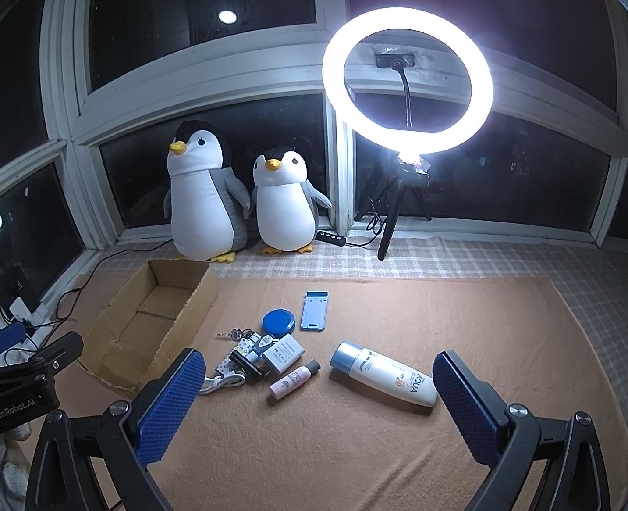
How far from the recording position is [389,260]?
52.6 centimetres

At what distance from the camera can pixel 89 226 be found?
0.602 meters

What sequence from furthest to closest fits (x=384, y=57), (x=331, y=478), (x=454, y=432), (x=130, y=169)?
(x=130, y=169) → (x=384, y=57) → (x=454, y=432) → (x=331, y=478)

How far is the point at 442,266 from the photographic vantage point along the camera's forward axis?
0.499 metres

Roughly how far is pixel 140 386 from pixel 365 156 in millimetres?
563

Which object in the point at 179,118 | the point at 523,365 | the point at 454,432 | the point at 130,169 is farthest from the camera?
the point at 130,169

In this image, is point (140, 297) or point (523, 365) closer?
point (523, 365)

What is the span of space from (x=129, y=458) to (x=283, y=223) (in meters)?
0.488

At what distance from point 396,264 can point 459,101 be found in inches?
14.52

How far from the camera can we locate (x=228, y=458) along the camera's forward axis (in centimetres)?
23.3

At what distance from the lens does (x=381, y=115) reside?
0.484 meters

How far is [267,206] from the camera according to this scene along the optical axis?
511 mm

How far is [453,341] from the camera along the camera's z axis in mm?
349

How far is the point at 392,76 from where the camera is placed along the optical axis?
0.396 meters

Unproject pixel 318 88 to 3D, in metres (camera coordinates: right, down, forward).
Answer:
(0.007, -0.319, 0.444)

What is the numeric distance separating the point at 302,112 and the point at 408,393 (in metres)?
0.536

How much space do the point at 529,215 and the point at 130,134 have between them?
3.607 feet

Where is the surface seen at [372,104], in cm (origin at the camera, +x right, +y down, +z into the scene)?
(11.7, -30.8, 47.6)

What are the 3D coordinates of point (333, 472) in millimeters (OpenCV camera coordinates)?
(20, 230, 219)

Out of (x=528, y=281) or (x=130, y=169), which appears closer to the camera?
(x=528, y=281)

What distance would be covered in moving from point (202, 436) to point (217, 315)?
210 mm

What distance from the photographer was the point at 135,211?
0.680 meters

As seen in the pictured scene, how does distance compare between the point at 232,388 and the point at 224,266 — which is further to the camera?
the point at 224,266
